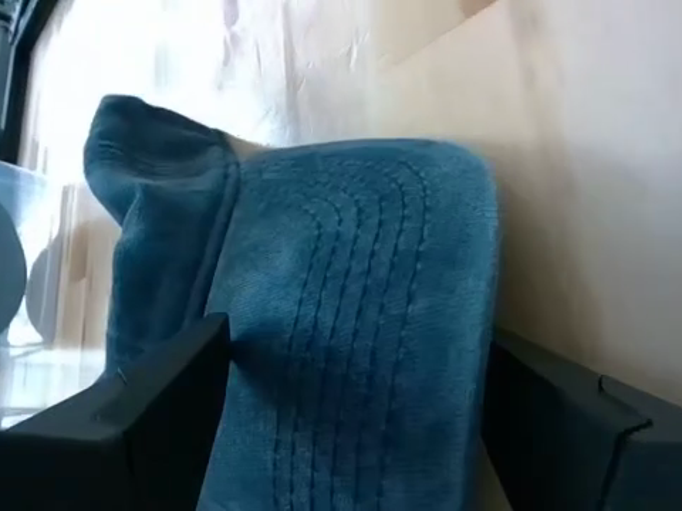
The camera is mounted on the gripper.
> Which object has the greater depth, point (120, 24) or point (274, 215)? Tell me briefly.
Point (120, 24), by depth.
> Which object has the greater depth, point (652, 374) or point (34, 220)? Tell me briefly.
Point (34, 220), by depth.
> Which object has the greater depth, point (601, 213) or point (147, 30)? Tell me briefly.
Point (147, 30), by depth.
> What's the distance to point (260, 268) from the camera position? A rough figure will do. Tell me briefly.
Looks like 12 centimeters.
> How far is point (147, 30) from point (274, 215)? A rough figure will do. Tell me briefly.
They're about 28 centimeters apart.
